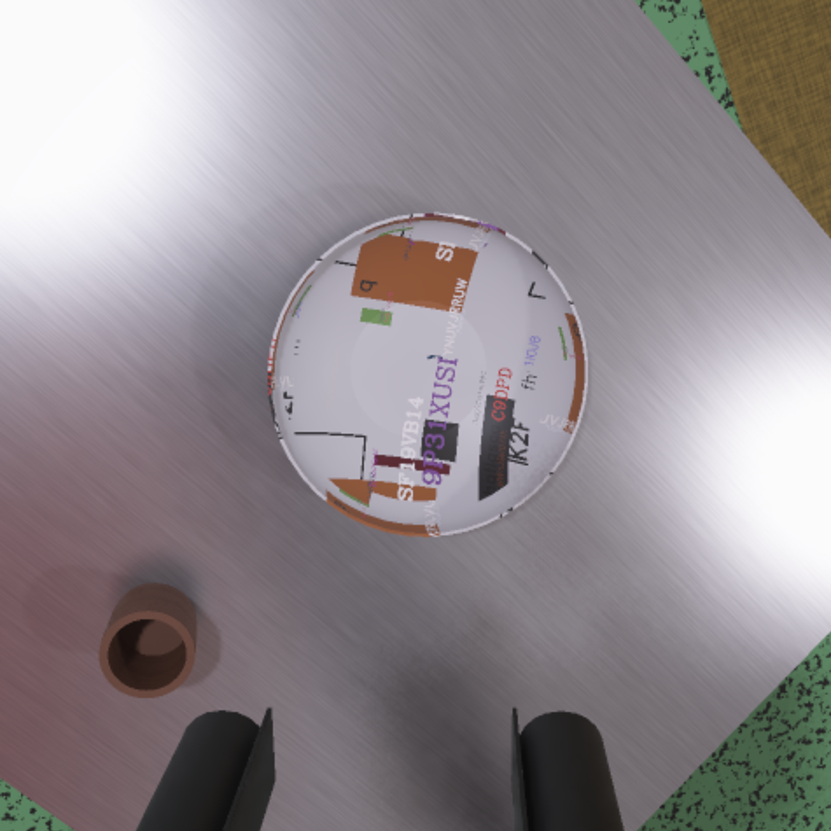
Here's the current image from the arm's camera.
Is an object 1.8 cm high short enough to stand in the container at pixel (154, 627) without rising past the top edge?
yes
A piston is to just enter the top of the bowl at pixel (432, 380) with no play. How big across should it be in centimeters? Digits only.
12.5
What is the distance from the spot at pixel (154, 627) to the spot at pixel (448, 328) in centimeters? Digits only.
17.7
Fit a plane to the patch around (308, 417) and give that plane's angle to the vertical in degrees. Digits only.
53
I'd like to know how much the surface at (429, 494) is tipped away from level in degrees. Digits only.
38
